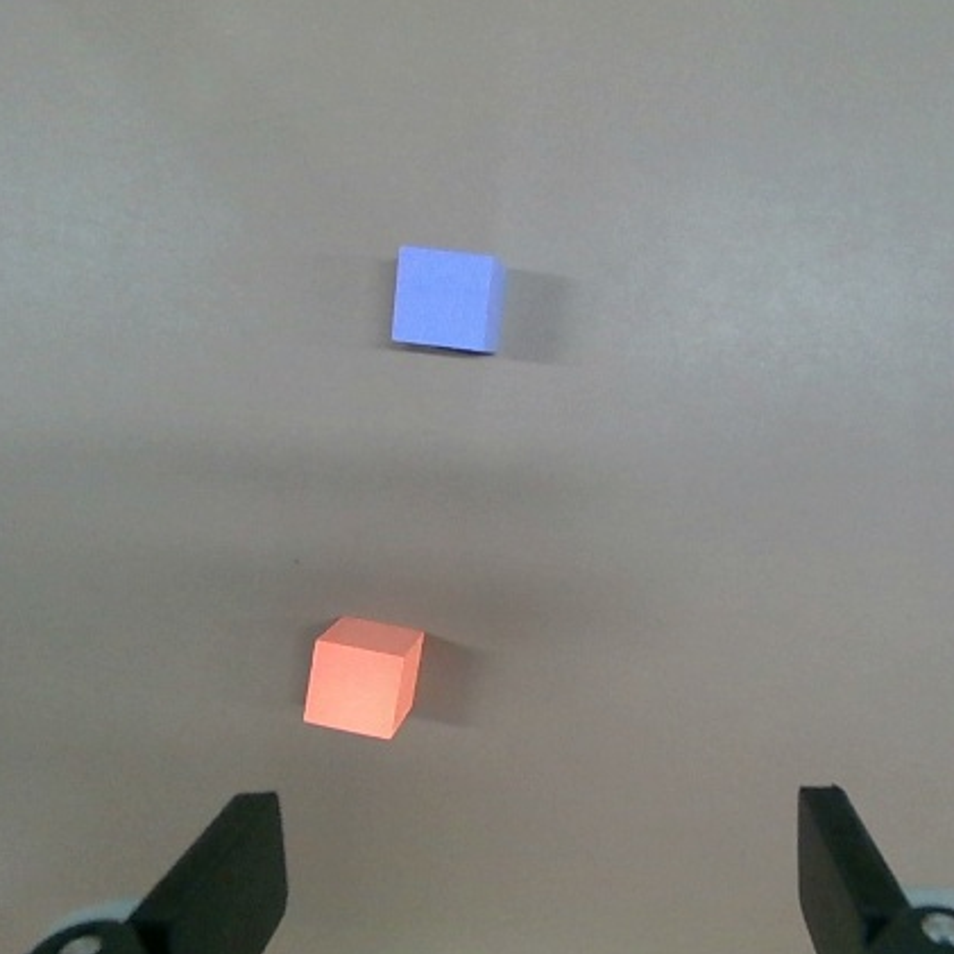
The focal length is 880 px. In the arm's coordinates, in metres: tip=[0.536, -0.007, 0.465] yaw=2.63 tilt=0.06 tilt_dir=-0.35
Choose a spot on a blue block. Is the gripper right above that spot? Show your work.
Blue block: at (449, 291)
Going straight down, the gripper lands at: (616, 487)
Gap right in the image ~ -0.103 m
Gap up in the image ~ 0.134 m
Image right, in the arm's axes = (cos(yaw), sin(yaw)) = (cos(2.63), sin(2.63)) = (-0.872, 0.490)
Image up, in the arm's axes = (-sin(yaw), cos(yaw)) = (-0.490, -0.872)
Move = gap right * image right + gap up * image up = -0.103 * (-0.872, 0.490) + 0.134 * (-0.490, -0.872) = (0.024, -0.167) m
Target = tip + move = (0.536, -0.007) + (0.024, -0.167) = (0.560, -0.174) m
Distance to move = sqrt(0.024**2 + (-0.167)**2) = 0.169 m
Lined up (within 0.02 m)? 0.169 >= 0.02, so no
